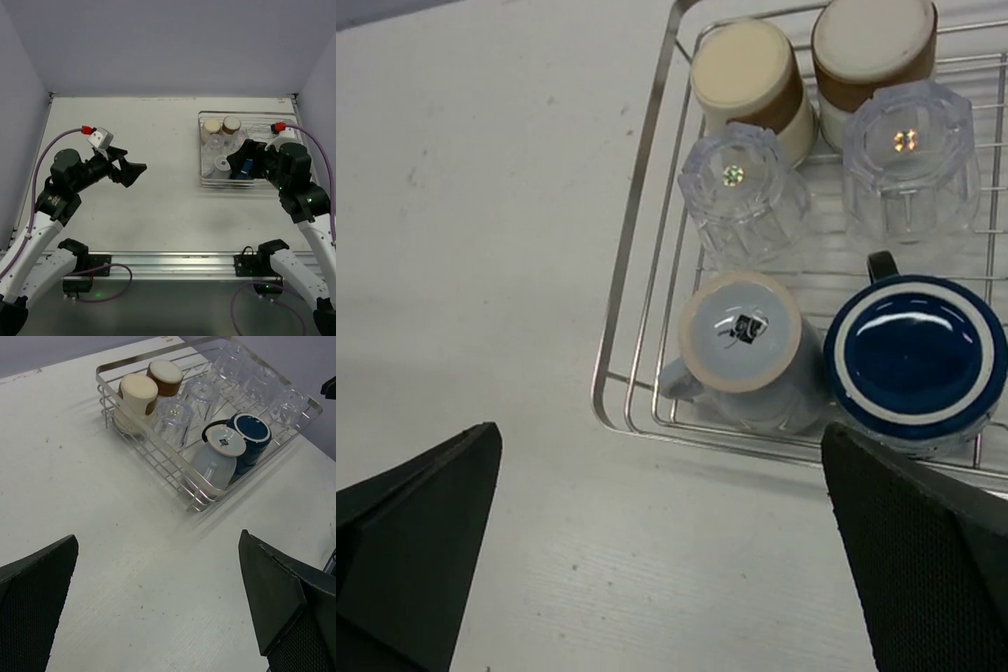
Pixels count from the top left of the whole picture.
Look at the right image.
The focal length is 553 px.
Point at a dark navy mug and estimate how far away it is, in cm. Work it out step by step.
Location: (917, 361)
Edges: (834, 317), (996, 404)
Apparent span = sqrt((996 - 834)**2 + (404 - 317)**2) = 184 px
Actual span ~ 8.2 cm
Distance from the camera = focal length * actual span / apparent span = 553 * 8.2 / 184 = 24.6 cm
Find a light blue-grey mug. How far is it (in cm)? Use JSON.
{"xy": [748, 343], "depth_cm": 28.3}
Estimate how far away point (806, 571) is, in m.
0.357
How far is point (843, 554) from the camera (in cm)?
35.2
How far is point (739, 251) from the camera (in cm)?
34.2
